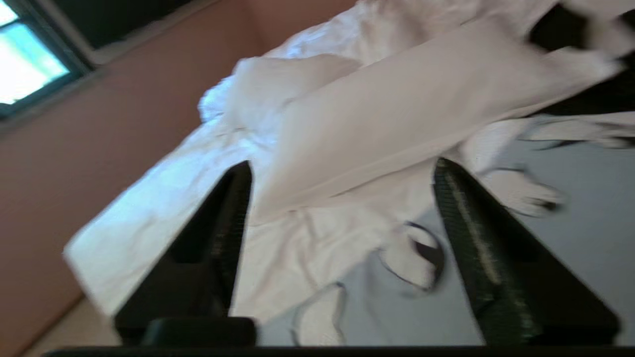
Input: Who's closer to the camera, point 122,173 or point 307,102?
Output: point 307,102
Input: How far does the camera sit from point 203,17? (in m) Just the number.
Output: 2.59
Input: what is distance of point 369,135 to the camera
(in m) Just the number.
Output: 0.74
Input: Point 234,37 is it farther from camera than point 120,271?
Output: Yes
